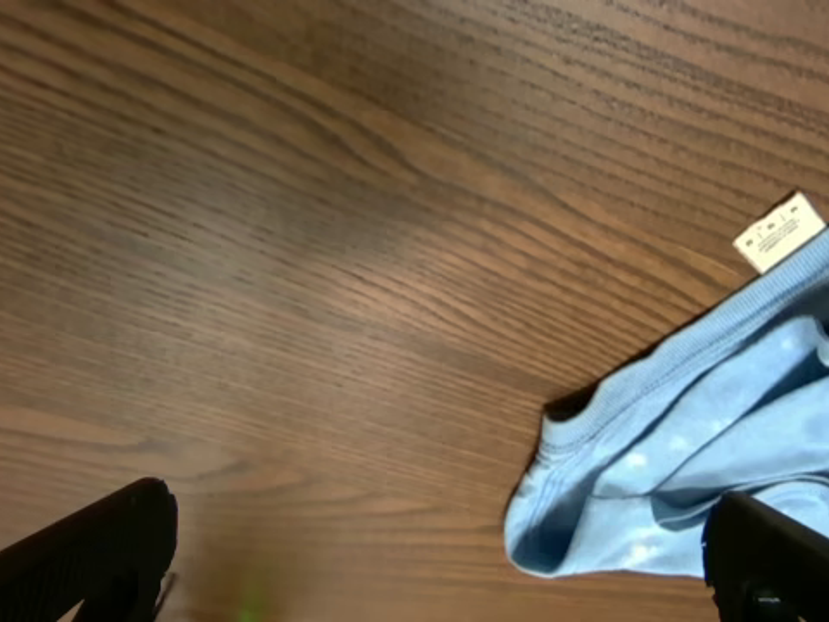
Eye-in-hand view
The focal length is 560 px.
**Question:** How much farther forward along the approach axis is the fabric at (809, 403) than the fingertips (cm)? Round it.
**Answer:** 12

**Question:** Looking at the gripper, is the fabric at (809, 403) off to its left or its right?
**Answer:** right

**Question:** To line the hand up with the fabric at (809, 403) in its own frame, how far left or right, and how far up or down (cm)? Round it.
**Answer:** right: 15, down: 7

